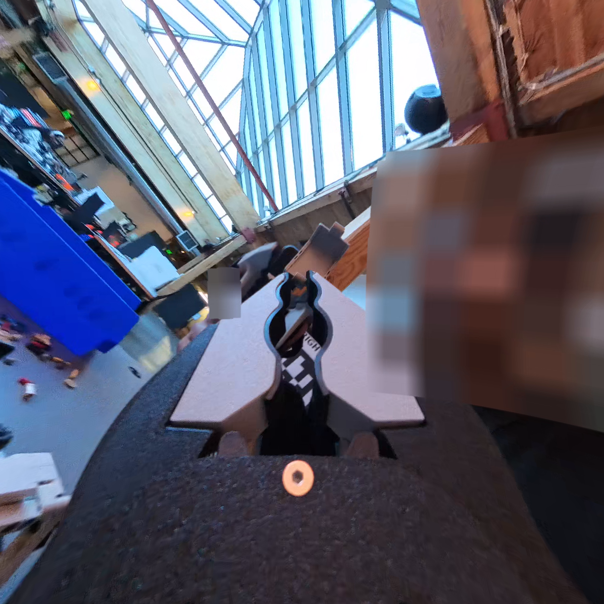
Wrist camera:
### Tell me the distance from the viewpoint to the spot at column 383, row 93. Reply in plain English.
That's 10.9 ft.

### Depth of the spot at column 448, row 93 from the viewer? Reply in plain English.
Roughly 5.1 ft from the viewpoint.

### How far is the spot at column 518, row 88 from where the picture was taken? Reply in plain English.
The camera is 5.0 ft from the spot at column 518, row 88.

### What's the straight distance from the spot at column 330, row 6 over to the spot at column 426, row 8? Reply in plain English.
roughly 12.3 ft

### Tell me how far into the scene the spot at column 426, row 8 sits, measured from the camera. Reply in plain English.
I'd say 4.6 ft.

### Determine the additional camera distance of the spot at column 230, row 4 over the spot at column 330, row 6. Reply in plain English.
3.7 ft more distance.

